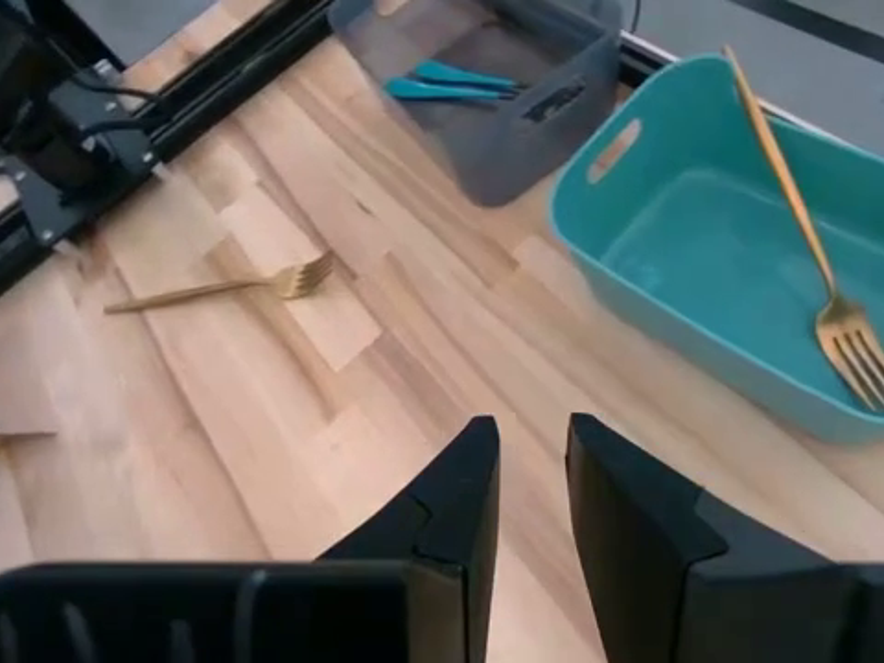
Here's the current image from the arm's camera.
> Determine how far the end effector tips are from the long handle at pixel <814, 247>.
Around 271 mm.
